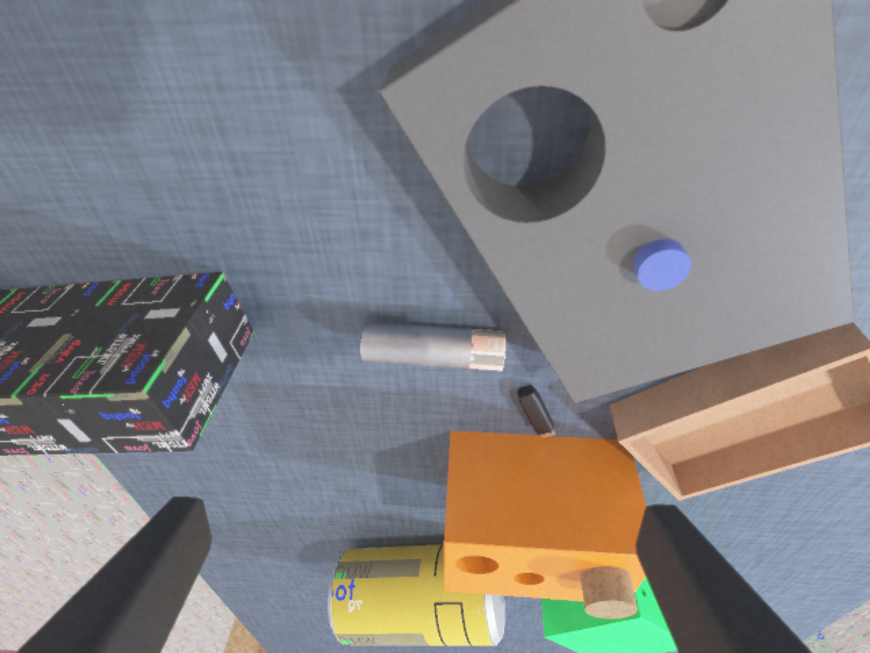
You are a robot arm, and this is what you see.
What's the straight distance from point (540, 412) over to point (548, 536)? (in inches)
2.3 inches
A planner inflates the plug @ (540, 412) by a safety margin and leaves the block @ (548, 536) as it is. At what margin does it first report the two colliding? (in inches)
0.2 inches
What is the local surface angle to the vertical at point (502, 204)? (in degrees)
0 degrees
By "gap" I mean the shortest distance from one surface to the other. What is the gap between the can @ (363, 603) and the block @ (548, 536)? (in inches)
2.1 inches
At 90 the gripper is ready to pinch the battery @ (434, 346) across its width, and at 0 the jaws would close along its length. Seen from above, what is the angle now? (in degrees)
0 degrees
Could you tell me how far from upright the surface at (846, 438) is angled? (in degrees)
0 degrees
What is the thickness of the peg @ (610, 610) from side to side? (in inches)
1.0 inches
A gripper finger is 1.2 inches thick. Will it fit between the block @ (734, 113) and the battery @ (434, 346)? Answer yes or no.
No
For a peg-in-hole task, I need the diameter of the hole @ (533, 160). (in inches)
1.6 inches
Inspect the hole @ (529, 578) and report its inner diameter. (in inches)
0.6 inches
